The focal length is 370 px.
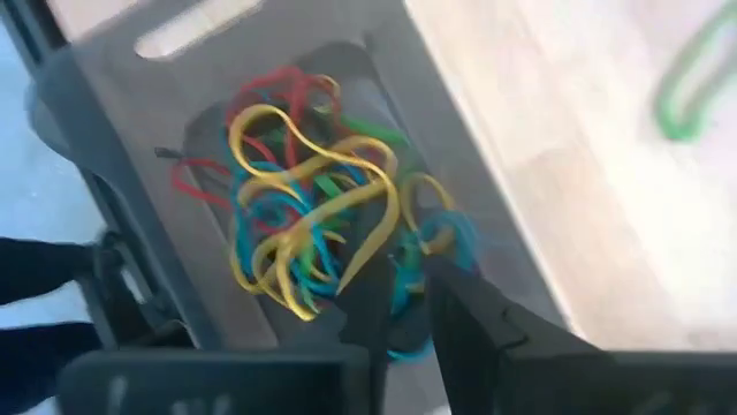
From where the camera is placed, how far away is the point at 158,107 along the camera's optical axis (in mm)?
211

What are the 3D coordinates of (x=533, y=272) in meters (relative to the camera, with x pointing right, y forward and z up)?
(0.090, 0.203, -0.035)

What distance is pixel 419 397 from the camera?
212 mm

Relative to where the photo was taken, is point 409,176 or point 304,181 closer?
point 304,181

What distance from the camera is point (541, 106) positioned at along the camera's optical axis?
19.7 centimetres

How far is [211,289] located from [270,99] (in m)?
0.113

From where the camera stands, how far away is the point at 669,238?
196 millimetres

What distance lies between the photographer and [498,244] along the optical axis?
0.667 feet

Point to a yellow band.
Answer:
(372,238)

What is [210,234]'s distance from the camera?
0.214 metres

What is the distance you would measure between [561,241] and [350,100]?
13.7cm

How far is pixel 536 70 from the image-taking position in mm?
196

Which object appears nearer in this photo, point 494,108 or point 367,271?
point 367,271

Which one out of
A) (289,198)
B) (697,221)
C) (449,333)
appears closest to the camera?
(449,333)

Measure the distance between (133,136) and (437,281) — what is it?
204 millimetres

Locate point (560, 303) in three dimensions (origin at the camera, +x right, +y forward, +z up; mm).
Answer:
(105, 203, -52)

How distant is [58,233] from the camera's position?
21.7 centimetres

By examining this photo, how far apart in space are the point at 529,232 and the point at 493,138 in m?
0.054
